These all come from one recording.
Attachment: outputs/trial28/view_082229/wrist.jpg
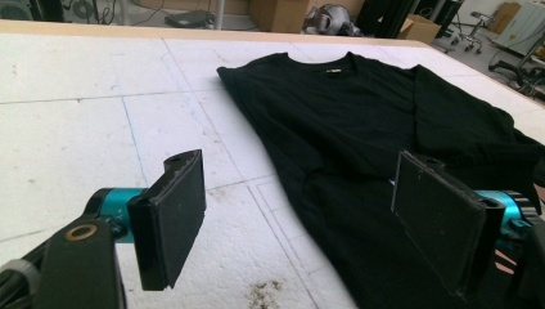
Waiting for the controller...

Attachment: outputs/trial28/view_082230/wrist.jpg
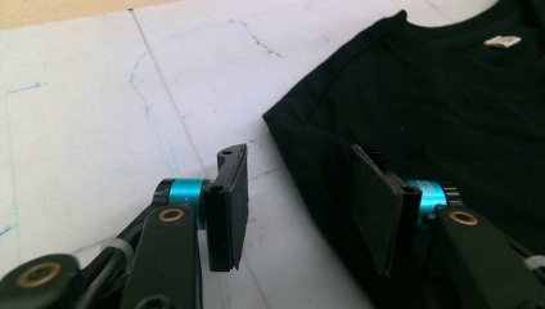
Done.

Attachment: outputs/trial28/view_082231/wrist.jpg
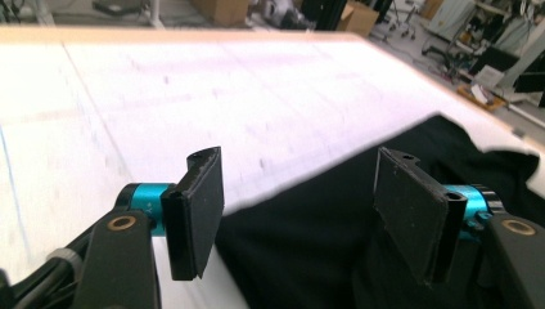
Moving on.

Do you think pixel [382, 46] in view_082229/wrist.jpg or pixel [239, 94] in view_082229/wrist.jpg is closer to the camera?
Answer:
pixel [239, 94] in view_082229/wrist.jpg
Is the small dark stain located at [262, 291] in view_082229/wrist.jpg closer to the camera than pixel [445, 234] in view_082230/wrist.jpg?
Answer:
No
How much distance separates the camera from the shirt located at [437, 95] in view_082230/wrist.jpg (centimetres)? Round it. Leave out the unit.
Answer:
13
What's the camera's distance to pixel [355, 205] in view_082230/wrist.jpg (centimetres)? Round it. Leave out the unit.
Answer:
9
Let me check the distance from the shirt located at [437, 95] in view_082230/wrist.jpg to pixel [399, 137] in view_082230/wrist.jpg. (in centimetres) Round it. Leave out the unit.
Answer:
4
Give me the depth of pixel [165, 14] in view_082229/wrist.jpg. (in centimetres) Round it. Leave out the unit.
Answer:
218
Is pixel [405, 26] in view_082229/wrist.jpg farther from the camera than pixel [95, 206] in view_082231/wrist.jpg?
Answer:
Yes
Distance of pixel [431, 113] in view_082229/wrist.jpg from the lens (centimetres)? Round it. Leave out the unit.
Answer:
36
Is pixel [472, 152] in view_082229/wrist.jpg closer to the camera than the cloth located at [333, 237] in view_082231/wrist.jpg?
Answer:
No
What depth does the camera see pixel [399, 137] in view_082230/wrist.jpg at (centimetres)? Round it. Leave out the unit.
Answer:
11
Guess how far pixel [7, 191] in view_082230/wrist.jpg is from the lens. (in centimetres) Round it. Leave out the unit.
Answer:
10
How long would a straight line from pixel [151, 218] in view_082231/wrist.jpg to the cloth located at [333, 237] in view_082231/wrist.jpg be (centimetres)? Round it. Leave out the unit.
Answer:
17
